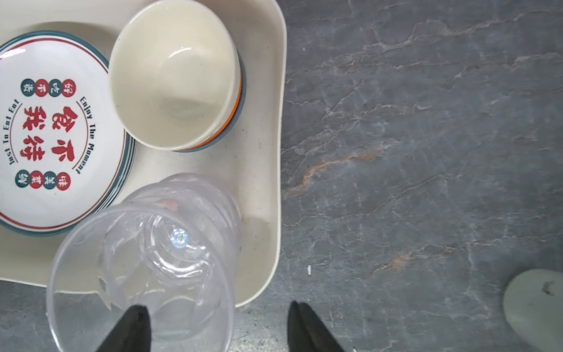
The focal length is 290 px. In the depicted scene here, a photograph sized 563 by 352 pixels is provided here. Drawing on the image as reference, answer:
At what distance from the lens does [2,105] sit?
0.860 ft

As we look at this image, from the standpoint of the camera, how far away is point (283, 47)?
23.2 centimetres

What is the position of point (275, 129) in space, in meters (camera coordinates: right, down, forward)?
(-0.007, -0.036, 0.238)

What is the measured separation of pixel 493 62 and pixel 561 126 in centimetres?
7.8

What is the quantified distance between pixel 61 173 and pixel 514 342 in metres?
0.463

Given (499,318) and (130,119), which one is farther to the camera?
(499,318)

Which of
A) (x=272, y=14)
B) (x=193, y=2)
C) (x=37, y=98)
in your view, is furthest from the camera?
(x=37, y=98)

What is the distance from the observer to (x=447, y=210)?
32.4cm

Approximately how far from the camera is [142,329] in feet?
0.273

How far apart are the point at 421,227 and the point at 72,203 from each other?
0.351m

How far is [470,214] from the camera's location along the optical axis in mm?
325

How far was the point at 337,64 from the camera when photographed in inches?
12.34

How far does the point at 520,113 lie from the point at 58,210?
461 mm

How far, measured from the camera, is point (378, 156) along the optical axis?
0.319 m

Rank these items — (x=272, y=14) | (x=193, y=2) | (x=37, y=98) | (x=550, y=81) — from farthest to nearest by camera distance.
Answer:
(x=550, y=81) > (x=37, y=98) > (x=272, y=14) > (x=193, y=2)

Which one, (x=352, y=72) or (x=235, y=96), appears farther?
(x=352, y=72)

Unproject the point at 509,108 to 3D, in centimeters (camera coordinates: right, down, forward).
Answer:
(20.7, -6.1, 32.4)

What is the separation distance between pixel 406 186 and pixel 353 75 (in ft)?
0.379

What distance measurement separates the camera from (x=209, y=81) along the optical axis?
0.866 feet

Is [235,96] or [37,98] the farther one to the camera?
[37,98]

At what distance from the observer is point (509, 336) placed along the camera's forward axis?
33.0 cm

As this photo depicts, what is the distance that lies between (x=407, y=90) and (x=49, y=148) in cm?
37.7

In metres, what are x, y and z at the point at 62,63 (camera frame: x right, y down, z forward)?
(-0.232, -0.112, 0.262)
